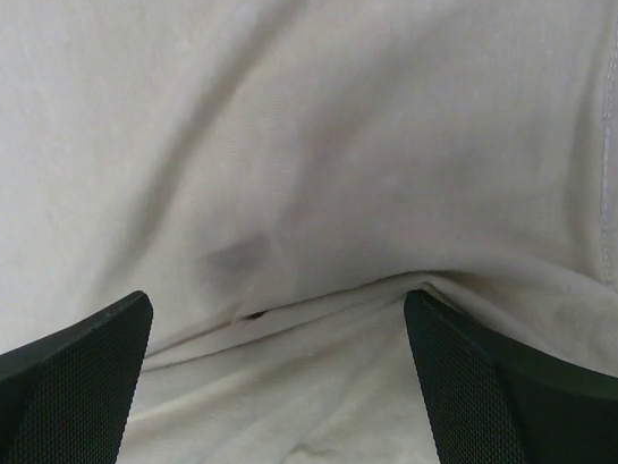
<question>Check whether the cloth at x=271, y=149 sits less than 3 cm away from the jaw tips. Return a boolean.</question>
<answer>false</answer>
